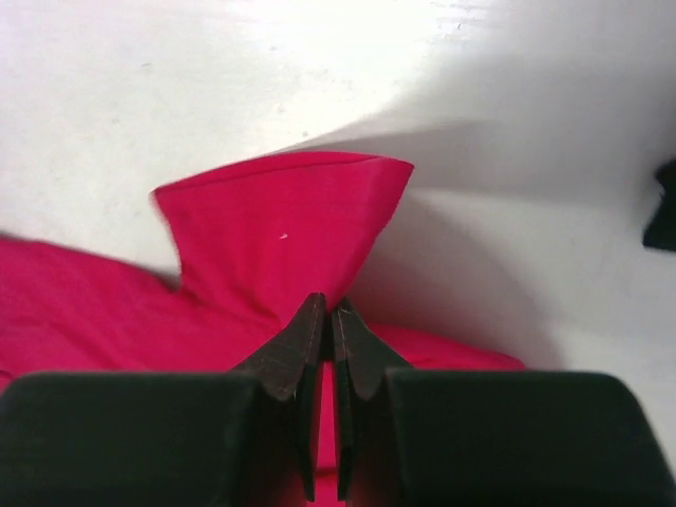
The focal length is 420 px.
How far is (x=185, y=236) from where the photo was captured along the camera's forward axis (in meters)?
0.232

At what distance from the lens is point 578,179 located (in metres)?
0.156

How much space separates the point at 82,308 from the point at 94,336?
0.094 feet

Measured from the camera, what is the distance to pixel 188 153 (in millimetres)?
208

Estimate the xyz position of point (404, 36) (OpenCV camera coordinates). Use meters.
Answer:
(0.025, -0.078, 0.149)

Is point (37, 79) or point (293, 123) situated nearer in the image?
point (293, 123)

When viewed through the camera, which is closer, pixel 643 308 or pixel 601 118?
pixel 601 118

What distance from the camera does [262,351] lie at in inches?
3.63

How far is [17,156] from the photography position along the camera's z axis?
0.251 metres

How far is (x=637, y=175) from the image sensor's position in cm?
14.9

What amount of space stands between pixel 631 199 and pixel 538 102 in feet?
0.168

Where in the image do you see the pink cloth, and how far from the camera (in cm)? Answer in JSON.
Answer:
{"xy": [286, 226], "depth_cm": 20.3}

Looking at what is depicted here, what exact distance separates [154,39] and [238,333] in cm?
16.5

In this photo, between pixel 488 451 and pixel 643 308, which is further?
pixel 643 308

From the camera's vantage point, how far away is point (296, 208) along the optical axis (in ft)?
0.644

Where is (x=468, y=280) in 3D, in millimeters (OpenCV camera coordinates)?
(62, 13, 196)

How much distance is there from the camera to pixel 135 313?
28.5cm

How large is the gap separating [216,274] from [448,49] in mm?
165
